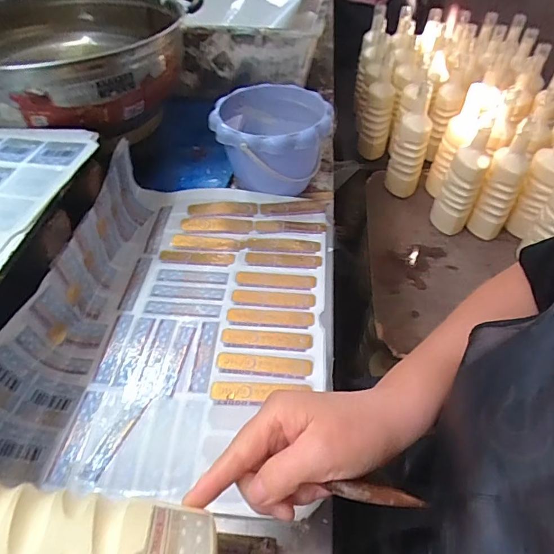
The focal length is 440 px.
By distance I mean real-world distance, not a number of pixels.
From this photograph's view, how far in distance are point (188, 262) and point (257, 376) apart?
0.180m

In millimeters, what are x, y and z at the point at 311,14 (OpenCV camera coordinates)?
(65, -499, 830)

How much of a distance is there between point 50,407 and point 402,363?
0.314 meters

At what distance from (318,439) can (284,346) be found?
0.184 metres

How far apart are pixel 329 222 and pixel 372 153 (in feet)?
2.421

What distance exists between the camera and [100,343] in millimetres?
447

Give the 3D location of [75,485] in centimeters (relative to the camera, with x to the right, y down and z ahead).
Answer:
(-16.2, 16.8, 35.1)

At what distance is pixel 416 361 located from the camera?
32.6cm

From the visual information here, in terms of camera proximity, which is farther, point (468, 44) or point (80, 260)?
point (468, 44)

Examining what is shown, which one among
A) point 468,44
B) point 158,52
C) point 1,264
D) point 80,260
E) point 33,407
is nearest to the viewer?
point 1,264

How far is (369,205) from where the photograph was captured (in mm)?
1052

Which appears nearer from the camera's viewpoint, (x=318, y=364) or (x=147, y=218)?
(x=318, y=364)

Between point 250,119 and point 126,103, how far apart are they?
0.587ft

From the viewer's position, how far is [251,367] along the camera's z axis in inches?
16.74

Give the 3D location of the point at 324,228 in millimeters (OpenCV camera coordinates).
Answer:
(62, -64, 572)

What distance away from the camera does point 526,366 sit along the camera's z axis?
0.236 meters

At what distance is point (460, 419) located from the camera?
26.4 centimetres

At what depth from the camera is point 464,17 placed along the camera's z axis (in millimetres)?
1338

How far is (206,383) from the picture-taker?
413 mm

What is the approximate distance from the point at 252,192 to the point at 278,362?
0.262m

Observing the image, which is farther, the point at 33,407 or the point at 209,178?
the point at 209,178

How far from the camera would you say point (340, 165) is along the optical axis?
0.935 meters

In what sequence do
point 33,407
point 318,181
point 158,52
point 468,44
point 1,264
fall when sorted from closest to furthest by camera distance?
point 1,264, point 33,407, point 158,52, point 318,181, point 468,44
